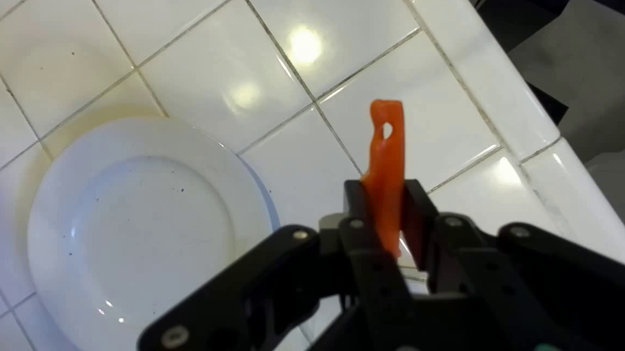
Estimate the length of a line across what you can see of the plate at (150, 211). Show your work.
Physical size: about 20.4 cm
Edges: (41, 299), (221, 145)
Size in pixels = sqrt((221 - 41)^2 + (299 - 145)^2) = 237 px
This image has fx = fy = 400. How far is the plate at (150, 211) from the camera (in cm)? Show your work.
Distance = focal length * physical size / size in pixels = 400 * 20.4 / 237 = 34.4 cm
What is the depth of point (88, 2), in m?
0.35
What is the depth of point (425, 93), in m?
0.31
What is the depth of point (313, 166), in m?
0.33
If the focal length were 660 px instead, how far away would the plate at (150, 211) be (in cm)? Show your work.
Distance = focal length * physical size / size in pixels = 660 * 20.4 / 237 = 56.8 cm
